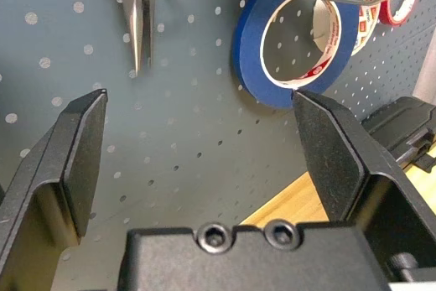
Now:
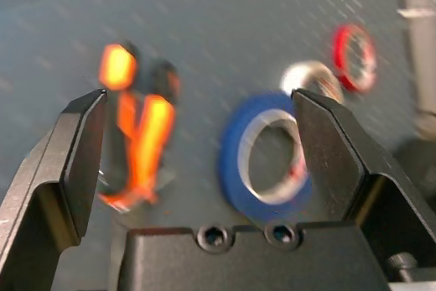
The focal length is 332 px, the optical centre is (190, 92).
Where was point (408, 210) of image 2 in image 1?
on the gripper
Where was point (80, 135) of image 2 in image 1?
on the gripper
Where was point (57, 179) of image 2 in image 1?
on the gripper
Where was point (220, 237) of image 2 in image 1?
on the gripper
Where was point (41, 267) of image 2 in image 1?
on the gripper
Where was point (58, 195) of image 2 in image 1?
on the gripper
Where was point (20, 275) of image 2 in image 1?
on the gripper
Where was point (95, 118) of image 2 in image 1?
on the gripper
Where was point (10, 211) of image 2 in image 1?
on the gripper
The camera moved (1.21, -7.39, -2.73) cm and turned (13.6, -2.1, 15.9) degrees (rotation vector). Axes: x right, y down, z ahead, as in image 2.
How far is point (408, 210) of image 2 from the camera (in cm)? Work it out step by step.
In image 1: it moves with the camera, so can't triangulate
Depth ≈ 7.3 cm
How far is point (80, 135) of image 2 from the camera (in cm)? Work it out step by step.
In image 1: it moves with the camera, so can't triangulate
Depth ≈ 9.2 cm
